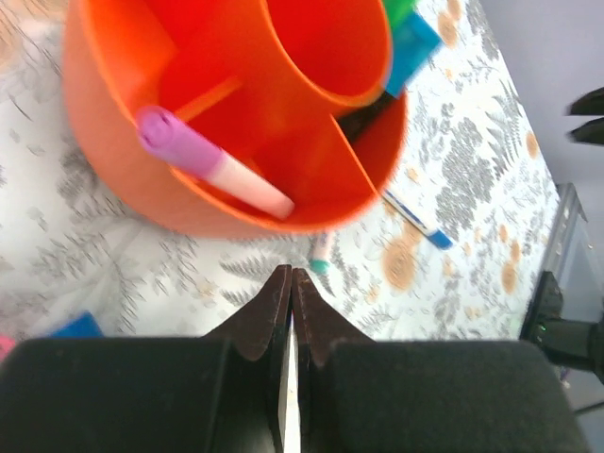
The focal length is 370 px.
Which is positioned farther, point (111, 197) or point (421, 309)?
point (421, 309)

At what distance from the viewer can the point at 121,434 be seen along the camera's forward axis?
1.14 inches

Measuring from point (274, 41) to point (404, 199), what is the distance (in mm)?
251

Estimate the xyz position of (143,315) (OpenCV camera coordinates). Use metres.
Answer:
(-0.080, 0.045, 0.195)

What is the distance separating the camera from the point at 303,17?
0.162 metres

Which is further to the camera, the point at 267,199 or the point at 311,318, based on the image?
the point at 267,199

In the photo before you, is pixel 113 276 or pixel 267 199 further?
pixel 113 276

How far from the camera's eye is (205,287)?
0.217 metres

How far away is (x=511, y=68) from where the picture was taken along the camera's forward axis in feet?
1.756

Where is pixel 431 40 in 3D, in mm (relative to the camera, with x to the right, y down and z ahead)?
(64, -89, 171)

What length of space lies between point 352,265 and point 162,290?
0.488 feet

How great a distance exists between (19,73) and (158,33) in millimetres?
67

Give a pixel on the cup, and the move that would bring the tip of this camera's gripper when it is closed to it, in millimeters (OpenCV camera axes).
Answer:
(124,142), offset (-55, -47, -28)

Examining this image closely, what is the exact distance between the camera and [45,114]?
175 mm

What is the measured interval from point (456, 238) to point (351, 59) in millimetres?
288

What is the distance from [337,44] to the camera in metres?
0.161

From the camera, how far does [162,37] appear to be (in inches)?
7.52

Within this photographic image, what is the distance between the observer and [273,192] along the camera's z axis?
168 millimetres
